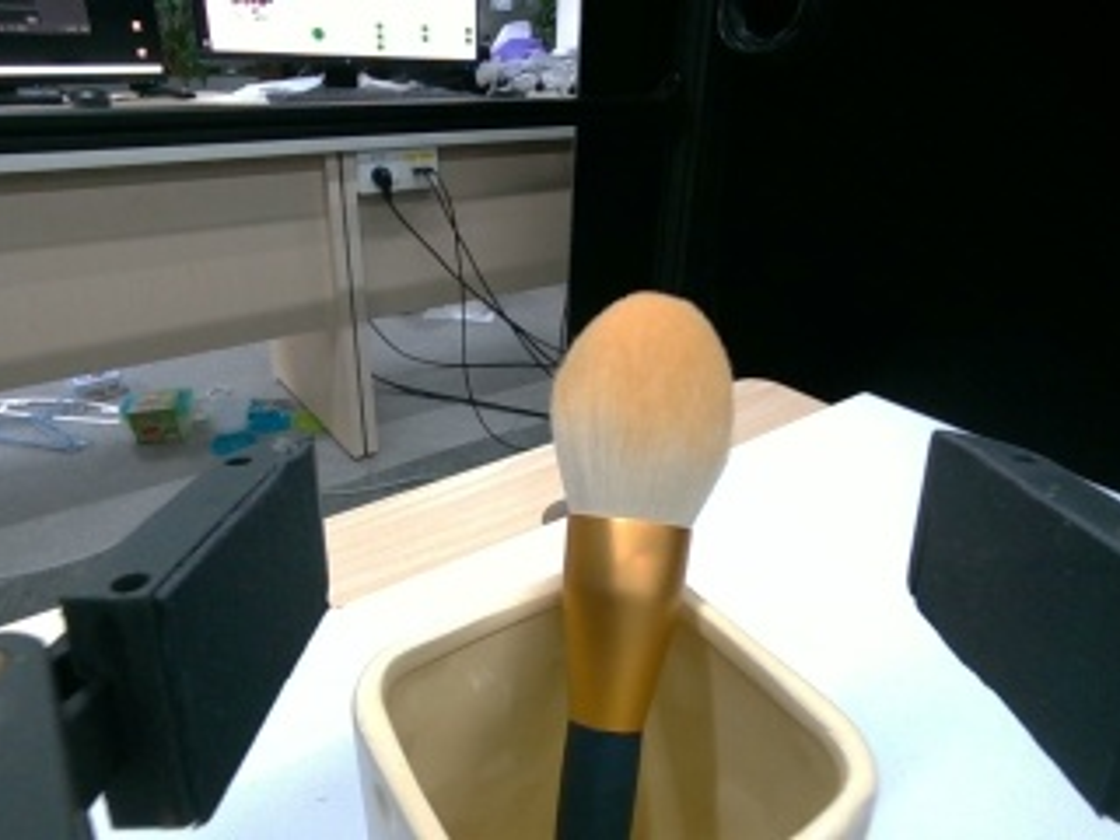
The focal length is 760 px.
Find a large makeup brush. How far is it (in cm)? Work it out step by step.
Pixel: (638, 404)
Edges: (642, 292), (642, 736)
Apparent span = 736 − 292 = 444 px
Actual span ≈ 9.9 cm
Distance from the camera = focal length × actual span ÷ apparent span = 760 × 9.9 ÷ 444 = 16.9 cm
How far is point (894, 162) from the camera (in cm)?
103.0
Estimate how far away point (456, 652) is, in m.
0.169
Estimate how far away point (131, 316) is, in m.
1.363
